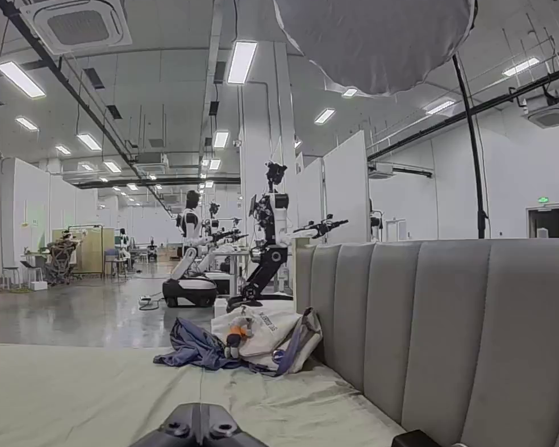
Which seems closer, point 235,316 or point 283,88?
point 235,316

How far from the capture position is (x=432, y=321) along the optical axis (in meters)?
0.507

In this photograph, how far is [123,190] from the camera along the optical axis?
7.243 m

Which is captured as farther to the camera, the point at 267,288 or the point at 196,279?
the point at 196,279

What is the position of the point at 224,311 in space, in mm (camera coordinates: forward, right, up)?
(3449, -599, -973)

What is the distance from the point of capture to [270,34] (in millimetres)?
6196

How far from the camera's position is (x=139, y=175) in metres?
7.437

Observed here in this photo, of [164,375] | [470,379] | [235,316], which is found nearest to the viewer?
[470,379]

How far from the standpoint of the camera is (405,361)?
1.826ft

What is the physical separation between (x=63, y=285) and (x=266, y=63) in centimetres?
643.0

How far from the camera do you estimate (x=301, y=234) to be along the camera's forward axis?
263.0 cm

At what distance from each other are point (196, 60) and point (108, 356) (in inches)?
281.61

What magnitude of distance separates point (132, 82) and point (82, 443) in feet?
25.892

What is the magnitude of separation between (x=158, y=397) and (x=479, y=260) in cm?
69.2

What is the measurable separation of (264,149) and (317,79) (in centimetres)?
253.7

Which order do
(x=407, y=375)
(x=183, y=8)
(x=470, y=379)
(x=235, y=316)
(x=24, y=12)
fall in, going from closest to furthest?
1. (x=470, y=379)
2. (x=407, y=375)
3. (x=235, y=316)
4. (x=24, y=12)
5. (x=183, y=8)

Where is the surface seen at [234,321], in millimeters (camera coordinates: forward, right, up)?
(976, -135, -308)

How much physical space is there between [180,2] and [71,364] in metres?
6.093

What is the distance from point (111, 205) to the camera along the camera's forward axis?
7105mm

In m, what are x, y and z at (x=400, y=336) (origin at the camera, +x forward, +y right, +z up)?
(0.583, 0.243, -0.206)

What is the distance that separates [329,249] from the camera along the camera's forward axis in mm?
920

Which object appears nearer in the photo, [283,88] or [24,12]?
[24,12]

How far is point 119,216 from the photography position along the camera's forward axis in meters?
7.145
